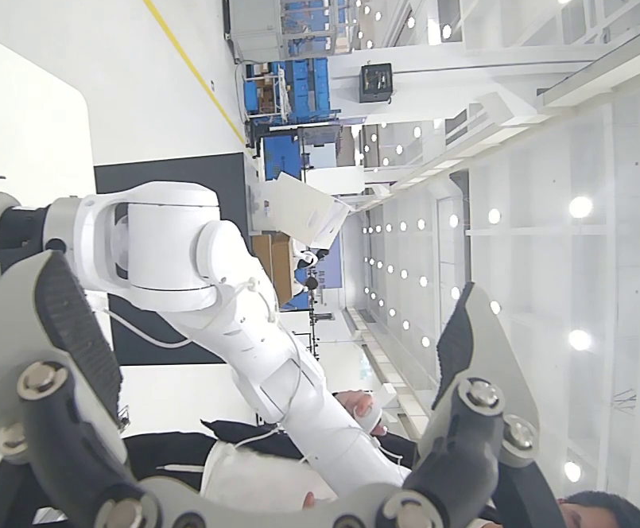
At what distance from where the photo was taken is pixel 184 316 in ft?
1.082

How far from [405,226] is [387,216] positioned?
0.367 m

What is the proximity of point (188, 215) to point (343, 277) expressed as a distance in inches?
278.32

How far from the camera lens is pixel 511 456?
0.275 feet

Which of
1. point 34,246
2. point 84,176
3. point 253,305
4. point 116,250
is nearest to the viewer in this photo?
point 34,246

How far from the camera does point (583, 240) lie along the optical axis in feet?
14.438

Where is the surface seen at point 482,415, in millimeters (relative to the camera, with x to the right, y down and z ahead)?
(34, 32, 83)

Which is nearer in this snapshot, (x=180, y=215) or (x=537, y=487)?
(x=537, y=487)

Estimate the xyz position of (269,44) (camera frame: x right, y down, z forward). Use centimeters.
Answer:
(-75.5, -335.0, 570.7)

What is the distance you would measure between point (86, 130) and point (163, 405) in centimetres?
244.4

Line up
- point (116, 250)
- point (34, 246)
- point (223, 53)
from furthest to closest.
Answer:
point (223, 53)
point (116, 250)
point (34, 246)

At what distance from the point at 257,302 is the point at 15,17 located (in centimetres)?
178.3

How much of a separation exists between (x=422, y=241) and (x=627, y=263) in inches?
143.38

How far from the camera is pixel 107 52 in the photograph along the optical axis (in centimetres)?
203.3

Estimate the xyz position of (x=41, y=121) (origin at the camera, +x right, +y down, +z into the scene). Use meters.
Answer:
(-0.457, -0.238, 0.563)

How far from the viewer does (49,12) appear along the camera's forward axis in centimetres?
150.6

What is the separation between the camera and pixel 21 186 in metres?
0.511

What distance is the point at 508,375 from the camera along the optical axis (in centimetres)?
9.8

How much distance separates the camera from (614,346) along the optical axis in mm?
4002

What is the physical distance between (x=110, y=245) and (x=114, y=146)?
218.0cm

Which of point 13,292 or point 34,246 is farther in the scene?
point 34,246

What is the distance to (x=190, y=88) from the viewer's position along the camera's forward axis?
3.619 m

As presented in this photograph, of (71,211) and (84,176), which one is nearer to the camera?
(71,211)
